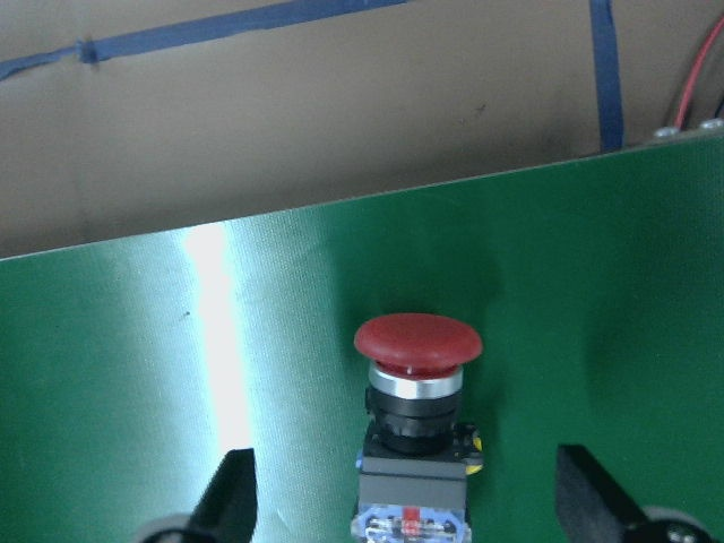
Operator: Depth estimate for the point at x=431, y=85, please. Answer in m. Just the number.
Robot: 0.240
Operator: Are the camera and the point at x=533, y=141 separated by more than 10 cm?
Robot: Yes
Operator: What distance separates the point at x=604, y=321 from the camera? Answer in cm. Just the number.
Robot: 17.8
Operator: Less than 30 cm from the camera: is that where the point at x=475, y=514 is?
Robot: Yes
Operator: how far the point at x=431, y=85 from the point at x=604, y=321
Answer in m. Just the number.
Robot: 0.130
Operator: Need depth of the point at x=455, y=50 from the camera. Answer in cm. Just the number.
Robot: 23.7
